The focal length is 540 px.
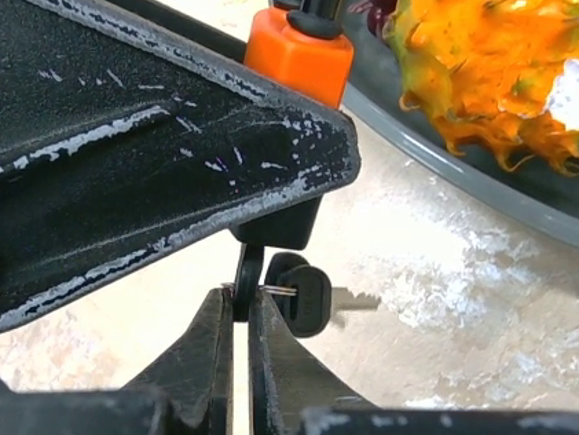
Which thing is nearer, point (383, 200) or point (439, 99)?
point (439, 99)

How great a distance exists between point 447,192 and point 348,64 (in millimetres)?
177

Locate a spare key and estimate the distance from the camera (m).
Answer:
[306,295], 0.153 m

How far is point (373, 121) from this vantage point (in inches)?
8.73

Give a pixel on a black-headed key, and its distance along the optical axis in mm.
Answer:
(248, 274), 129 mm

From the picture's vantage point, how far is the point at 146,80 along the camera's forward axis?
3.49 inches

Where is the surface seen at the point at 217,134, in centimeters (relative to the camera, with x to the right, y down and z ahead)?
(-1.3, -1.4, 9.4)

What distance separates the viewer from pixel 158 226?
9.7cm

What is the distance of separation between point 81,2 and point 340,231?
0.732 ft

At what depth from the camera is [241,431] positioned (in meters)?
0.291

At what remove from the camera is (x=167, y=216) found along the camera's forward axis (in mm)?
98

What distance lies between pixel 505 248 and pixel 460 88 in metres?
0.087

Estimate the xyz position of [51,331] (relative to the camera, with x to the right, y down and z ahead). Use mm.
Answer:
(-190, 90, 414)

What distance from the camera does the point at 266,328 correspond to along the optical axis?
0.360 feet

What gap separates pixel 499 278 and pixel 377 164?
8.7 centimetres

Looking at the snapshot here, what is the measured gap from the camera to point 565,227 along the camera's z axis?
171 mm

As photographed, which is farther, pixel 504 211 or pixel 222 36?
pixel 504 211

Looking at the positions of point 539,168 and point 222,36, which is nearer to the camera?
point 222,36

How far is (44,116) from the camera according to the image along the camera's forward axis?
0.087 meters
